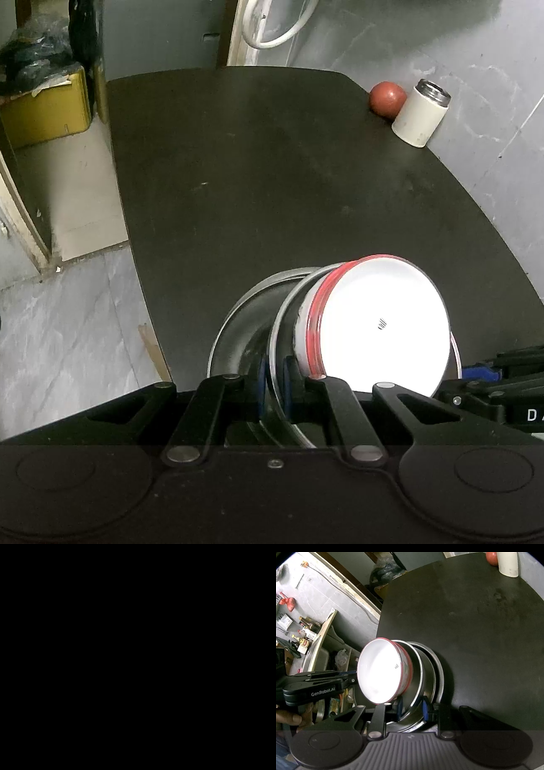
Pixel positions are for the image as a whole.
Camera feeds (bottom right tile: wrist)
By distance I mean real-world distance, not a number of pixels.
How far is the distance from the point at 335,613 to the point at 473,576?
1.016 m

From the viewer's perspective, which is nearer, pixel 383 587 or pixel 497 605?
pixel 497 605

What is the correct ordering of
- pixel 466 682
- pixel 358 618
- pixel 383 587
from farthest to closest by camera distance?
pixel 383 587
pixel 358 618
pixel 466 682

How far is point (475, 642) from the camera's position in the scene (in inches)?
8.55

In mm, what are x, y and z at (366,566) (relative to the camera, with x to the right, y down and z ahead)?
(-712, -1534, 1344)

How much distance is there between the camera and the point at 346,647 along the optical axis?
111.9cm

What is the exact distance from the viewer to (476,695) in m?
0.182

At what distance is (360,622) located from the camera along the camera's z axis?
1001 millimetres

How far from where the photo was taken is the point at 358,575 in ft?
4.668

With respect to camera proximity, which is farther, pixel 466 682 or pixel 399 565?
pixel 399 565

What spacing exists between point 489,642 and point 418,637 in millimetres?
161

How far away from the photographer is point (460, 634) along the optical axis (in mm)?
239

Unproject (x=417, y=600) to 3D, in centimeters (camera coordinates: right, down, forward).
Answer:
(1.4, -21.0, 35.1)

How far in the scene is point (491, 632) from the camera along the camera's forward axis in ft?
0.679

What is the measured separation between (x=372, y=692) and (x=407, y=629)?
0.217 metres

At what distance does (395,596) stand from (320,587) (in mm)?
720

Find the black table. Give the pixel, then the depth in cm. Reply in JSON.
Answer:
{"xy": [476, 627], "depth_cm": 22.6}

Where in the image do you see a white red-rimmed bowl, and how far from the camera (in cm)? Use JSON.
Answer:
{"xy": [381, 671], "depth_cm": 15.5}

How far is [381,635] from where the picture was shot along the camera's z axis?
359 mm

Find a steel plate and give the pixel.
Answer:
(421, 676)
